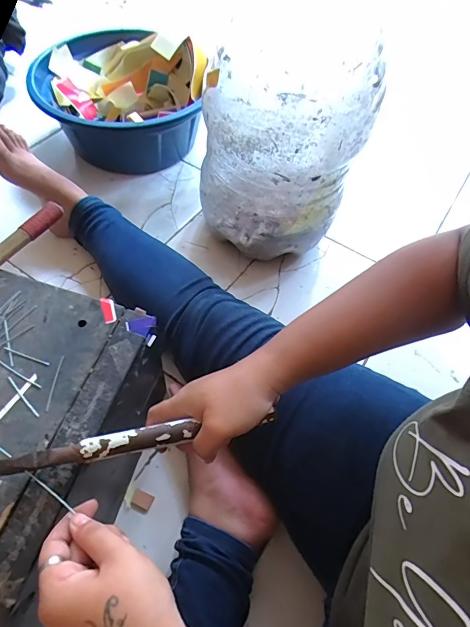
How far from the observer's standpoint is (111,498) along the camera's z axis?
1.598ft

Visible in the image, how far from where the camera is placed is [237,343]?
1.520 ft

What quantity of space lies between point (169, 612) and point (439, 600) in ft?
0.48

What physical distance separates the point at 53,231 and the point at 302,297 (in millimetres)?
460

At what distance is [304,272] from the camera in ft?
2.34

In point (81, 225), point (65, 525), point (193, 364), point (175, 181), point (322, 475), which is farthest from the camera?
point (175, 181)

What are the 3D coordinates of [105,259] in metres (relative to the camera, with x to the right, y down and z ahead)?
(-0.199, -0.084, 0.594)

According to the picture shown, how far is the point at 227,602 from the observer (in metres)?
0.39

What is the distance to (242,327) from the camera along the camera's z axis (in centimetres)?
47.3

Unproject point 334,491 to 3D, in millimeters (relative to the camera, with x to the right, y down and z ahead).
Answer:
(99, 177, 393)

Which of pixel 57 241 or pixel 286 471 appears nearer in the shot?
pixel 286 471

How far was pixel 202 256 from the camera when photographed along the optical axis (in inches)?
28.22

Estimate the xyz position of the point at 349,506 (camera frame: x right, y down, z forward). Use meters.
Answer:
(0.112, 0.190, 0.388)

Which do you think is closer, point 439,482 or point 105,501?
point 439,482

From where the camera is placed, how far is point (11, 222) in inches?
27.66

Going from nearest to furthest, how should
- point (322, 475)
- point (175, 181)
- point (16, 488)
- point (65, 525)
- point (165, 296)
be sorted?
1. point (65, 525)
2. point (16, 488)
3. point (322, 475)
4. point (165, 296)
5. point (175, 181)

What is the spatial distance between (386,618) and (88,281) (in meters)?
0.60

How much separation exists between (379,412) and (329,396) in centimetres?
5.2

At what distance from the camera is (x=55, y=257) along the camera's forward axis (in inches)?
26.92

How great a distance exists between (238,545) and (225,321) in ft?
0.81

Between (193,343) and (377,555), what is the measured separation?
31.2 centimetres

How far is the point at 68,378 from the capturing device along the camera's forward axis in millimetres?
358

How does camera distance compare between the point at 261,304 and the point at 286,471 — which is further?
the point at 261,304
